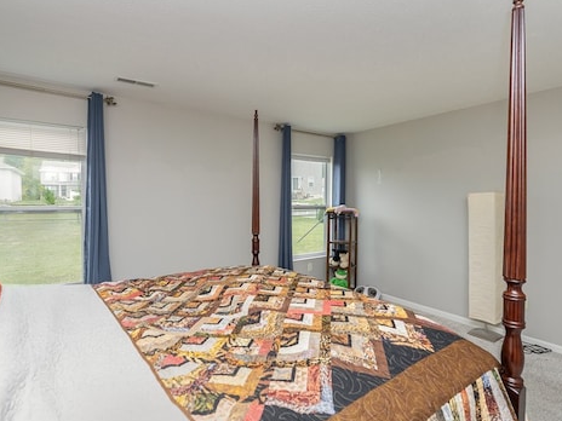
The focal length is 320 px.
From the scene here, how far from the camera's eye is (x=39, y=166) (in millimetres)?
3062

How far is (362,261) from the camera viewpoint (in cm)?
494

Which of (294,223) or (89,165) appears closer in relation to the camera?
(89,165)

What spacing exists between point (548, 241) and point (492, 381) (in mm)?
2578

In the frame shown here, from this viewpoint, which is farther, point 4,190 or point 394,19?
point 4,190

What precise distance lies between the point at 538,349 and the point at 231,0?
3.86 m

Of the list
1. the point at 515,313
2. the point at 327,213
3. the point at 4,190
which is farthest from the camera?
the point at 327,213

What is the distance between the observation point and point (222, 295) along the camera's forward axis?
1838 mm

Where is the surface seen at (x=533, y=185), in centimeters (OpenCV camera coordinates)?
(248, -25, 311)

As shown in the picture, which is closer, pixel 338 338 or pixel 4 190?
pixel 338 338

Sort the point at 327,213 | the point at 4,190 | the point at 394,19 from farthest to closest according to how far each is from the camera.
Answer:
the point at 327,213
the point at 4,190
the point at 394,19

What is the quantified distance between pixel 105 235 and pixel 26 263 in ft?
2.35

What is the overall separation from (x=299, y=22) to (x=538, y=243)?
304cm

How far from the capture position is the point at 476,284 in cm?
336

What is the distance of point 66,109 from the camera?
3.09 m

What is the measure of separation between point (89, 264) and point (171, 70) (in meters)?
1.99

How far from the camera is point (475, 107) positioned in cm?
354

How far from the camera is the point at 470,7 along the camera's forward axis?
172 cm

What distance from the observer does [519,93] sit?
125cm

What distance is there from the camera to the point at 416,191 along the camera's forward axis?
13.7 feet

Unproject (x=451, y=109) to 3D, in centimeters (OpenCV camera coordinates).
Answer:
(198, -118, 368)

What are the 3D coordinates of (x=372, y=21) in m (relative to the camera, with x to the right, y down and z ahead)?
(0.54, -1.12, 1.87)

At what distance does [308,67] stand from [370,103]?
1203 mm
